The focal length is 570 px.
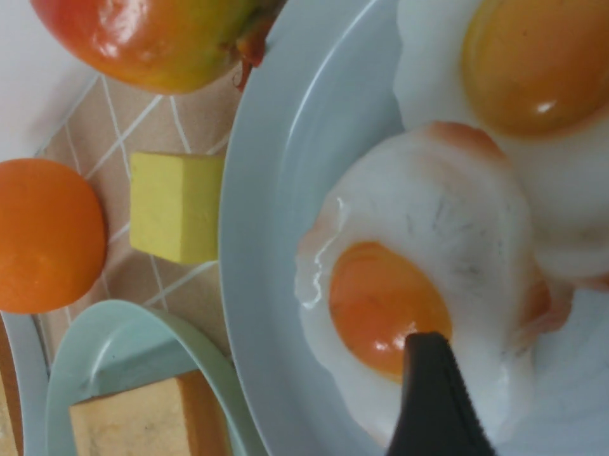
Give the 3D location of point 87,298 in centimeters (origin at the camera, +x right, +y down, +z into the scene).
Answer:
(-12.0, 3.9, 32.0)

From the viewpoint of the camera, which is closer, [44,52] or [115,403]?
[115,403]

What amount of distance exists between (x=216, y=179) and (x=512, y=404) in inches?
4.69

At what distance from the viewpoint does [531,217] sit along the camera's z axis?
0.115 metres

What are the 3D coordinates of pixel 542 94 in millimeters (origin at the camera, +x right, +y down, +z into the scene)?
(48, -27, 117)

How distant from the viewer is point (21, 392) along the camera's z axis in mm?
346

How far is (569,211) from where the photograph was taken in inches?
4.45

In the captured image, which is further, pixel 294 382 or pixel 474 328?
pixel 294 382

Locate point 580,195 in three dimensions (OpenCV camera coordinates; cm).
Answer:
(5.4, -0.6, 11.2)

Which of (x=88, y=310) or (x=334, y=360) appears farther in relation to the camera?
(x=88, y=310)

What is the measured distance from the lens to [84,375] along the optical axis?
308 millimetres

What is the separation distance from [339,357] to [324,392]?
0.121 ft

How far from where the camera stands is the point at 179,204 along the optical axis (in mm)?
193

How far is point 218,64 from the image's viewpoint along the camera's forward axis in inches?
7.20

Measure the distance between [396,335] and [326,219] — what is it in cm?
3.4

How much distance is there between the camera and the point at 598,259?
0.110 metres

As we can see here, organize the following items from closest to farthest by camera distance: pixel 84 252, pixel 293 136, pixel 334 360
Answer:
pixel 334 360 < pixel 293 136 < pixel 84 252

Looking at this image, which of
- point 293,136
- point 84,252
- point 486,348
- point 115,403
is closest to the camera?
point 486,348

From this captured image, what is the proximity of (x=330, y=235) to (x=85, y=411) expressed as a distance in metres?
0.199

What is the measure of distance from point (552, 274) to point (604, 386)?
0.034 metres

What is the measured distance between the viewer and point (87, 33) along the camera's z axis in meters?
0.169

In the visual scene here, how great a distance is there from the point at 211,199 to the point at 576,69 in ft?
0.400

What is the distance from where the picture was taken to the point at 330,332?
0.507 ft
